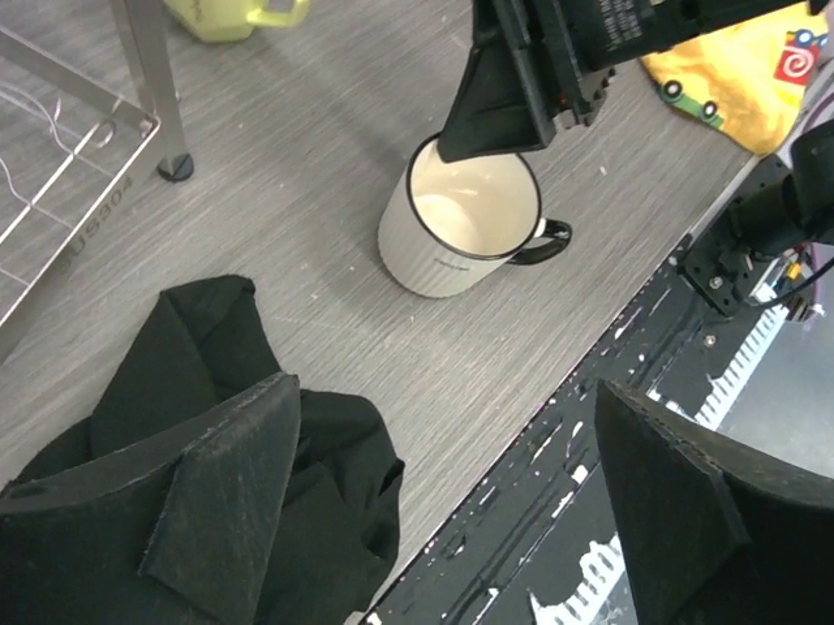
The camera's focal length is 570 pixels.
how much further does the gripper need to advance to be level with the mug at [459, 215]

The mug at [459, 215]: 0.231 meters.

